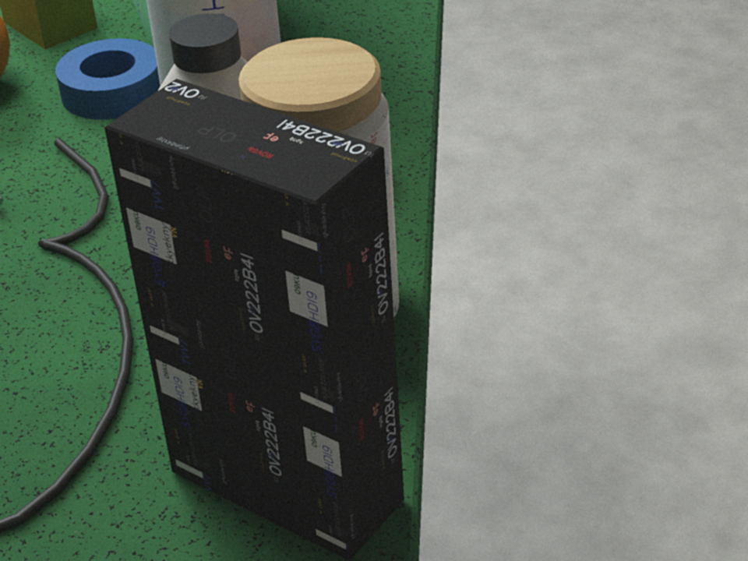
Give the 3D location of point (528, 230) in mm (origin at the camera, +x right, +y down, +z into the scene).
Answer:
(205, -67, 1929)

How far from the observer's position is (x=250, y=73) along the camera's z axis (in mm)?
596

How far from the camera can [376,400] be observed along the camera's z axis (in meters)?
0.532

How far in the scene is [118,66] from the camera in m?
0.853

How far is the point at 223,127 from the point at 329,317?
0.074m

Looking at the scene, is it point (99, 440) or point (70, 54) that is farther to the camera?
point (70, 54)

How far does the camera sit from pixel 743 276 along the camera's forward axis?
1.829 metres

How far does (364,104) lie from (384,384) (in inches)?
4.75

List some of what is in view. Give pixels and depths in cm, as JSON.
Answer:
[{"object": "box", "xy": [266, 308], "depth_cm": 49.9}]

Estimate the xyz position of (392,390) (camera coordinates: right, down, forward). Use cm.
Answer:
(0.7, 4.1, 54.0)

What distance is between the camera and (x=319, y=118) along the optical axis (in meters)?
0.577

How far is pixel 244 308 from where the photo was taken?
507mm

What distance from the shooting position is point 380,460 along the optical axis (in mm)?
551

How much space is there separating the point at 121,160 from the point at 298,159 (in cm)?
6.8

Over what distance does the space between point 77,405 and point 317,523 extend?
0.140m

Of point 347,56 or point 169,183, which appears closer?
point 169,183

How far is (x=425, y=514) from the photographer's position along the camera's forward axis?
154.1 centimetres

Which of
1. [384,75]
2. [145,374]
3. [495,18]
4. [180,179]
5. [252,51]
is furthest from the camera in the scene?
[495,18]
